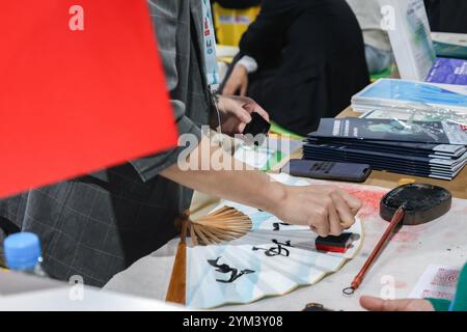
how long is the thing, the smartphone seen at (328, 170) Answer: 0.15m
In three-dimensional space, how far apart are the calligraphy brush seen at (407, 215) and the black object in hand seen at (256, 129)? Answer: 0.31m
Give me the width of the black object in hand seen at (256, 129), please. Answer: 0.05m
the plastic water bottle or the smartphone seen at (328, 170) nearer to camera Answer: The plastic water bottle
How far off is the smartphone seen at (328, 170) from the plastic water bottle seen at (24, 253)? Answer: 0.82m
